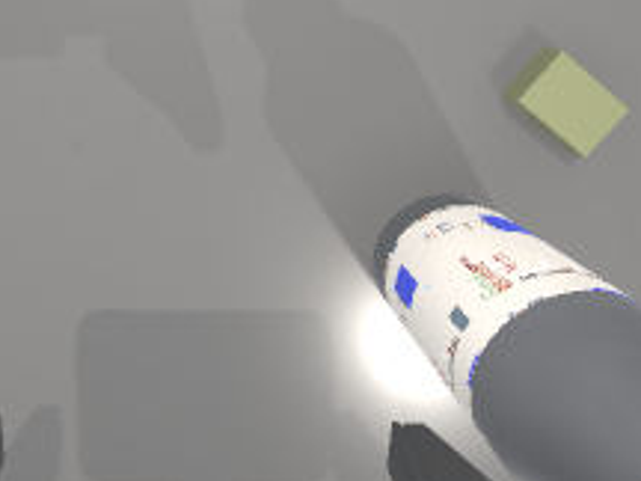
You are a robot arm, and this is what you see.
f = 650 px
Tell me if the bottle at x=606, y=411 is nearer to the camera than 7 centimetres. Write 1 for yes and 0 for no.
0

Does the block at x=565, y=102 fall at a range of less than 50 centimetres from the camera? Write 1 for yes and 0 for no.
1

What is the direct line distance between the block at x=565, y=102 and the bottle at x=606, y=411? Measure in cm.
Roughly 12.7 centimetres in a straight line.

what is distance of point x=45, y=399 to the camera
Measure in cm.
Estimated at 26.4 centimetres.

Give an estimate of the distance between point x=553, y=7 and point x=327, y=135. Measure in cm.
9.2 centimetres

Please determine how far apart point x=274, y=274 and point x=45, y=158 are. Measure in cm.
Best guess: 10.1 centimetres.

